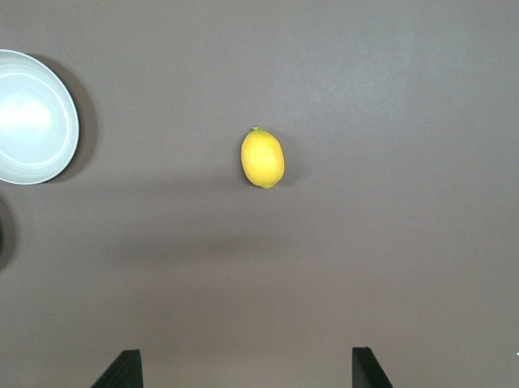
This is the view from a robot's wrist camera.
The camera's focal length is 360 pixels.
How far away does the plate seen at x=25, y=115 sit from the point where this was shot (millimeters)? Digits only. 563
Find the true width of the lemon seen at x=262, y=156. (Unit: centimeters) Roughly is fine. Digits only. 6
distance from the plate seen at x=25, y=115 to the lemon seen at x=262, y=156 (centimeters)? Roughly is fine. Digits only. 39
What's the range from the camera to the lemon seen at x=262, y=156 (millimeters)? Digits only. 514
